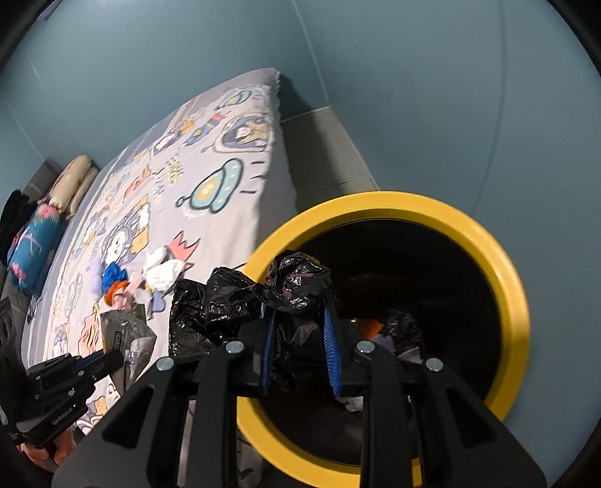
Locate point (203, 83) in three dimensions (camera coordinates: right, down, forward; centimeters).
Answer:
(-66.8, -111.1, 120.9)

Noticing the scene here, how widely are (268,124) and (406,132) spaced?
397 millimetres

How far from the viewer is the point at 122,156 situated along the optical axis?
4.094 ft

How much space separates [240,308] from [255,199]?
0.958ft

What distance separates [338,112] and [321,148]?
29.4 centimetres

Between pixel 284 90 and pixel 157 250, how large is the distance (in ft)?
4.826

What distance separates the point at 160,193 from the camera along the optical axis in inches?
21.07

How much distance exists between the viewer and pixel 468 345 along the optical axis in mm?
189

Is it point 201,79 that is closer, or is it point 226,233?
point 226,233

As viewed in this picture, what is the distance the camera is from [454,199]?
0.342 meters

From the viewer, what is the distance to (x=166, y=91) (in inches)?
46.38

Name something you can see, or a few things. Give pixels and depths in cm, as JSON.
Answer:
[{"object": "cartoon-print sheet", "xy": [210, 158], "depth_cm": 53.2}, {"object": "crumpled black plastic bag", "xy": [240, 304], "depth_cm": 12.5}, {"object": "bin", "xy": [376, 330], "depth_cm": 33.2}]

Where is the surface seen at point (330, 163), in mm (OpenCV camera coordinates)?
(157, -412, 1121)

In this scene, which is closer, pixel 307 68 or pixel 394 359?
pixel 394 359

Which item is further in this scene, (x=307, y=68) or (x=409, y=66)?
(x=307, y=68)

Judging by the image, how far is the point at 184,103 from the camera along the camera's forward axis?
1.280 meters

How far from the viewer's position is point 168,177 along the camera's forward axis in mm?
572

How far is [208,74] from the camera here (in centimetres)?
116.2
